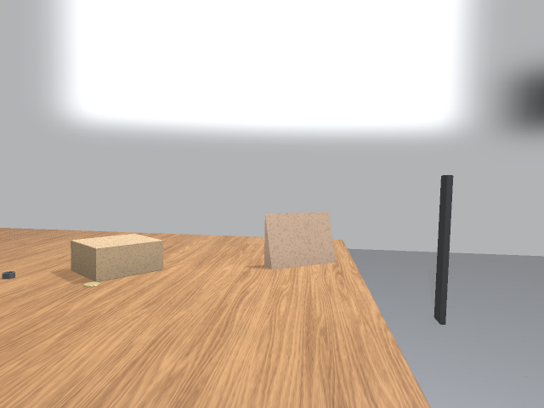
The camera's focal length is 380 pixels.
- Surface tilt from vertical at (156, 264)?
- About 0 degrees.
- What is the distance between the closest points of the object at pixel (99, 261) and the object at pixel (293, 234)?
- About 7.1 inches.
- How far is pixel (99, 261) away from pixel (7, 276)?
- About 5.7 inches.
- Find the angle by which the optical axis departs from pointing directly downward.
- About 86 degrees.
